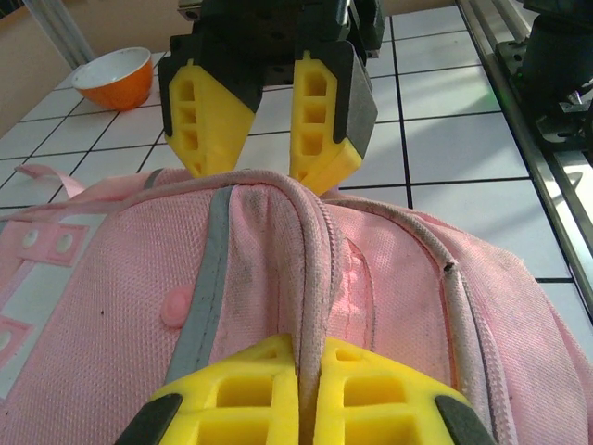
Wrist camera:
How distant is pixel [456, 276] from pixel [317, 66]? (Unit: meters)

0.098 m

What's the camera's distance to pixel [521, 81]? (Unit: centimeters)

37.3 cm

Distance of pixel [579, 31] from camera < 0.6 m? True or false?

true

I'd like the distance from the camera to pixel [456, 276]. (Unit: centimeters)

10.5 cm

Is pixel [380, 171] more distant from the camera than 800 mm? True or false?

false

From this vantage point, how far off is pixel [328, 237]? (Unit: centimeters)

9.5 cm

